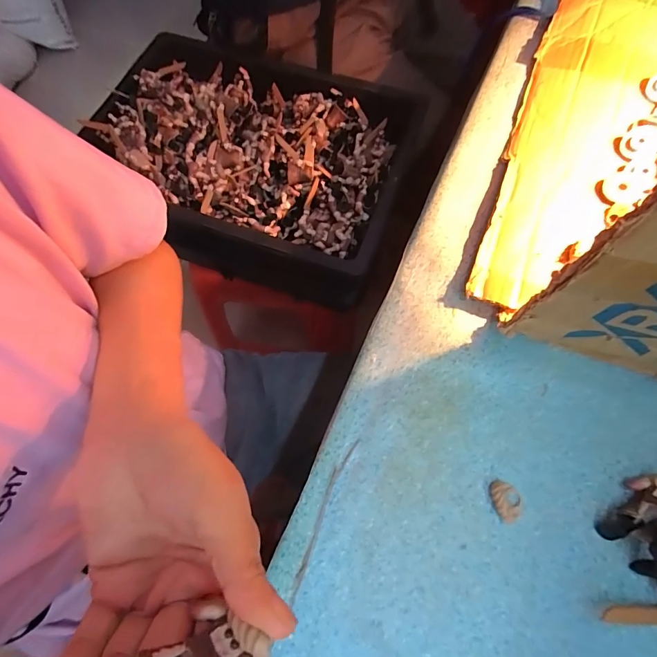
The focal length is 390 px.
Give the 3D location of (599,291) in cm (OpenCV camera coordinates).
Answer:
(13.8, -1.9, 19.9)

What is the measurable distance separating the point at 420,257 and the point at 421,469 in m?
0.161

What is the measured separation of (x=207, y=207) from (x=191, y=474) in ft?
1.551

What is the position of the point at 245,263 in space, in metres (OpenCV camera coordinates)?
(-0.117, -0.091, 0.550)

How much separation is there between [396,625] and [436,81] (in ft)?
2.444

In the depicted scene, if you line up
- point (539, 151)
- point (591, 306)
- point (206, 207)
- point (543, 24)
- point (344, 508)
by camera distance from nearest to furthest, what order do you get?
point (591, 306)
point (344, 508)
point (539, 151)
point (543, 24)
point (206, 207)

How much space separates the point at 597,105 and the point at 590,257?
0.273 meters

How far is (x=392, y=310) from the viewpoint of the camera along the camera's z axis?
0.980ft

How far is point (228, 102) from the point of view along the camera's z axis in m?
0.572

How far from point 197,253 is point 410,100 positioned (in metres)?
0.391

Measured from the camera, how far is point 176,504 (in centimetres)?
15.3

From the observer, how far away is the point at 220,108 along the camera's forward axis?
0.559 m

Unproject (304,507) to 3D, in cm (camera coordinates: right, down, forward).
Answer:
(-1.6, 11.7, 25.5)

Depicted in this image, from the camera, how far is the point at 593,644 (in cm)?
22.3

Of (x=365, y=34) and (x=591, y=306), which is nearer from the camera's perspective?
(x=591, y=306)

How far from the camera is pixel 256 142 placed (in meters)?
0.572

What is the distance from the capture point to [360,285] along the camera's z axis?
0.486 meters

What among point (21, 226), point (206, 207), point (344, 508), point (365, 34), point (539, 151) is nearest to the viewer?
point (21, 226)

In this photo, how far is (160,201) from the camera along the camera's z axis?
0.274 m

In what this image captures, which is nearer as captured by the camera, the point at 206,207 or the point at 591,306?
the point at 591,306

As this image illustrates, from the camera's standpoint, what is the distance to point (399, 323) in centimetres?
29.5

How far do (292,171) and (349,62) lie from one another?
0.235m

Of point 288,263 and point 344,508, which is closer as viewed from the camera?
point 344,508
